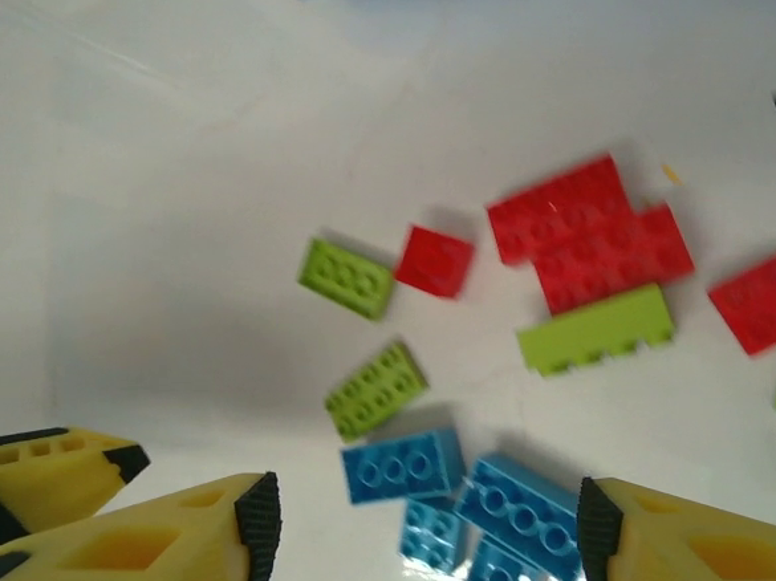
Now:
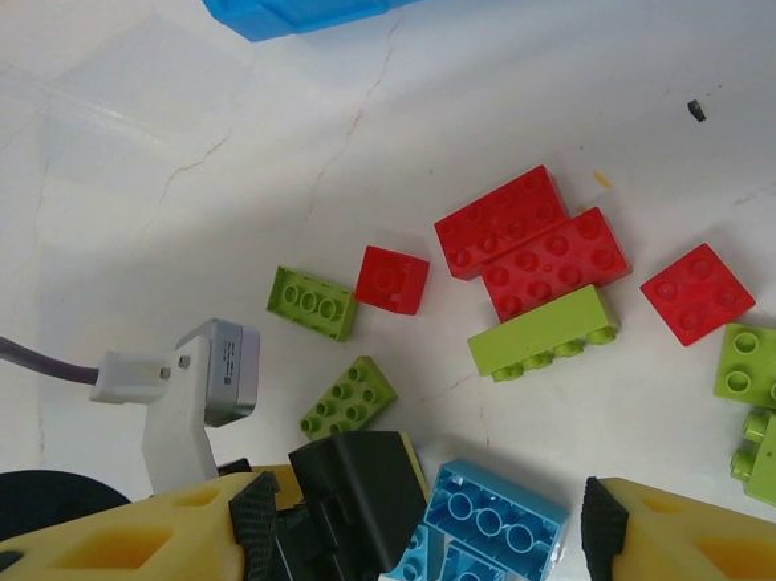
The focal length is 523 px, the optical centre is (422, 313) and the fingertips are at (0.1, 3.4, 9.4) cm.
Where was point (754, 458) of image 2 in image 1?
out of view
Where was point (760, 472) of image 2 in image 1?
out of view
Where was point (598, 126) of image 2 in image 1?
[672, 117]
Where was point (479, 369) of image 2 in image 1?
[525, 362]
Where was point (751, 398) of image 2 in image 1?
out of view
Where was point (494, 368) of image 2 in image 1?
[541, 362]
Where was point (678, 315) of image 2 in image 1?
[745, 323]
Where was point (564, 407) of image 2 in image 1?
[612, 408]
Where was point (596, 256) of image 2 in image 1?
[661, 255]
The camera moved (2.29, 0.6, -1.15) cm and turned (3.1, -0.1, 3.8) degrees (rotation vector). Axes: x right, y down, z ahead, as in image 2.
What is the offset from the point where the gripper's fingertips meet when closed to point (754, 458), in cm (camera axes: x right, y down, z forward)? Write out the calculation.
In image 1: out of view, so can't triangulate
Depth ≈ 19.7 cm
Right of the camera ≈ 12.7 cm
Down from the camera ≈ 5.5 cm
From the fingertips = (right, down, depth) - fingertips = (12.7, 5.5, 19.7) - (0.1, 3.4, 9.4) = (12.6, 2.1, 10.3) cm
Between the fingers? no
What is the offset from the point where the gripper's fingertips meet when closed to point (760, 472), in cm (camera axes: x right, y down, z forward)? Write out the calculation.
In image 1: out of view, so can't triangulate
Depth ≈ 18.8 cm
Right of the camera ≈ 12.3 cm
Down from the camera ≈ 5.8 cm
From the fingertips = (right, down, depth) - fingertips = (12.3, 5.8, 18.8) - (0.1, 3.4, 9.4) = (12.2, 2.4, 9.4) cm
Between the fingers? no
